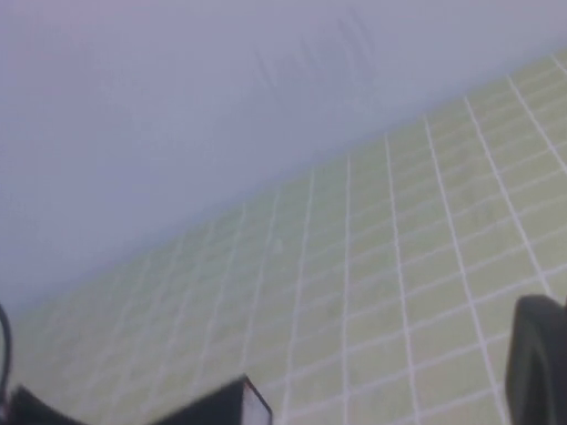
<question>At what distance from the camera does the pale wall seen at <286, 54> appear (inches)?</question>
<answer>About 29.3 in from the camera.</answer>
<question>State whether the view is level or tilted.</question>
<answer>The view is tilted, with the horizontal lines sloping up to the right.</answer>
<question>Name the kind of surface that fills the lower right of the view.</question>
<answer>A beige surface with pale grid lines, like tiles</answer>
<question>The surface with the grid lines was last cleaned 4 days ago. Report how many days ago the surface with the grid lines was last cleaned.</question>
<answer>4 days ago</answer>
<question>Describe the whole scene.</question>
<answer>The view is tilted and slightly blurry, showing a beige surface with a grid of pale lines, like tiles. Above it is a plain blue-grey area that looks like a wall. Dark parts, probably of the gripper, poke in along the bottom and side edges.</answer>
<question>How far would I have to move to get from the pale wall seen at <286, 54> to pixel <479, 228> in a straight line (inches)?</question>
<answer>Straight line: 12.6 in.</answer>
